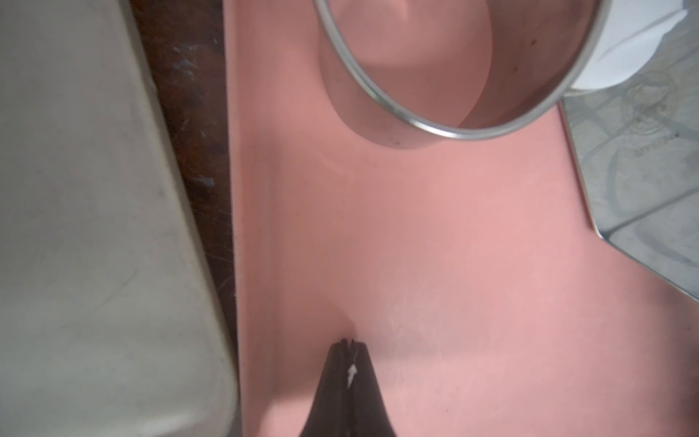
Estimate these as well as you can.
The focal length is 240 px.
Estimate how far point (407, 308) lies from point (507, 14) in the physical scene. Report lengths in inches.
Best guess: 4.0 inches.
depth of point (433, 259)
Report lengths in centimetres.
About 9.7 centimetres.
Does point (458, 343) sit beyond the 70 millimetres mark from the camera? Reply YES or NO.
YES
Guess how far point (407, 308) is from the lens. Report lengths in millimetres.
Maybe 99 millimetres.
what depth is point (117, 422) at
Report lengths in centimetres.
Looks like 8.9 centimetres.
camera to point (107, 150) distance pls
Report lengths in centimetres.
About 7.5 centimetres.
